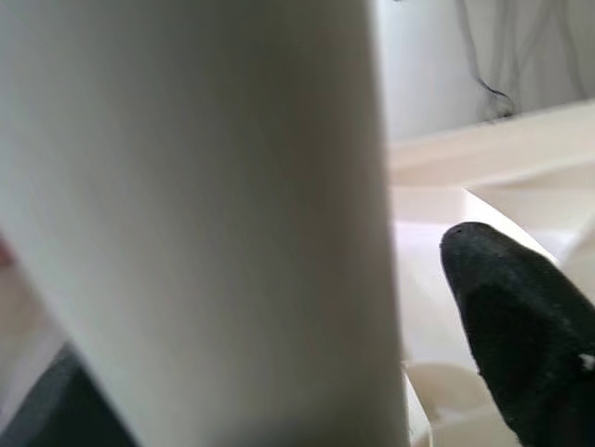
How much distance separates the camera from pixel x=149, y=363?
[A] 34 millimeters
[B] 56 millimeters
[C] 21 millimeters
B
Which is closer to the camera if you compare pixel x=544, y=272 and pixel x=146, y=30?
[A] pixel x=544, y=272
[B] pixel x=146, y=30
B
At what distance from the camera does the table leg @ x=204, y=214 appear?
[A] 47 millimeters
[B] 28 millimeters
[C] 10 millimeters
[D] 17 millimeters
A
